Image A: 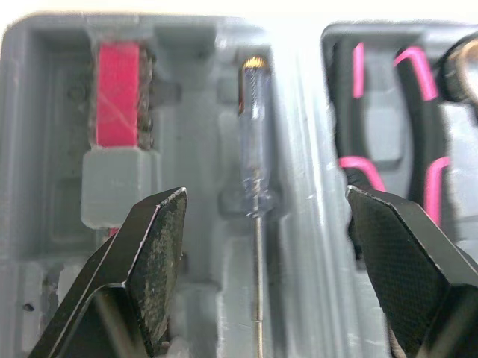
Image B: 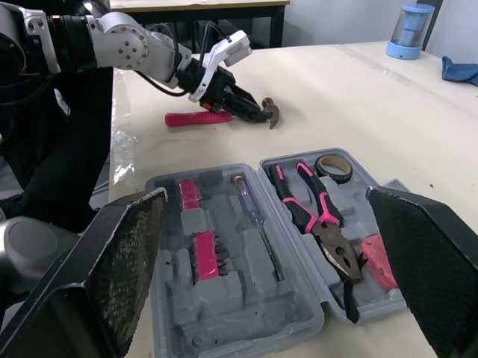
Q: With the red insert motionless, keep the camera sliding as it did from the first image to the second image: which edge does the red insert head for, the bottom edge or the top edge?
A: the bottom edge
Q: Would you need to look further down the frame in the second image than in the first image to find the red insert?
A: yes
